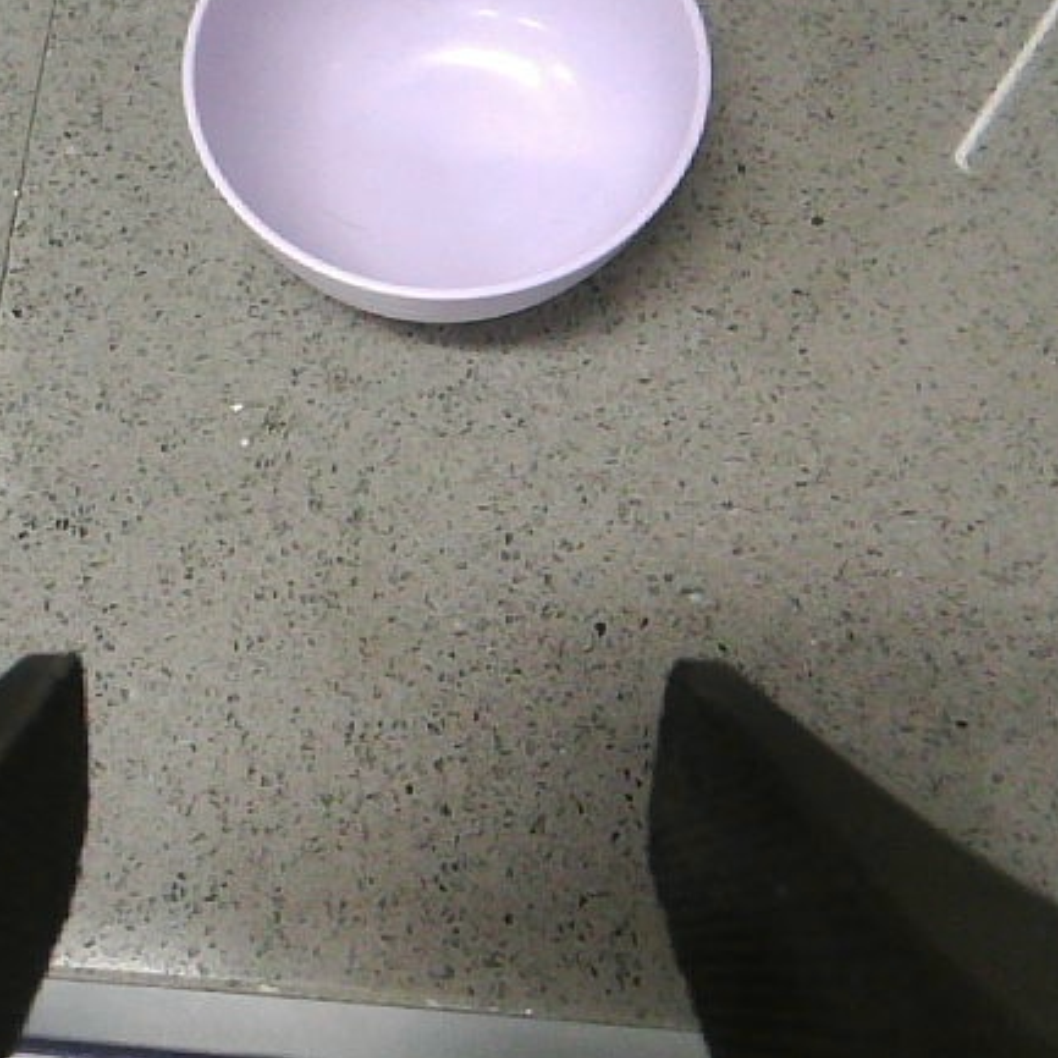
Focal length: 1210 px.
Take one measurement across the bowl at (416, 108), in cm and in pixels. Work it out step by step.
Actual size ~ 13.0 cm
Opposite edges: (186, 108), (704, 108)
Apparent size = 704 - 186 = 518 px
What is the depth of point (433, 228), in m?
0.349
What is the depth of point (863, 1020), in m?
0.076
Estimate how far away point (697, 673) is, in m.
0.114
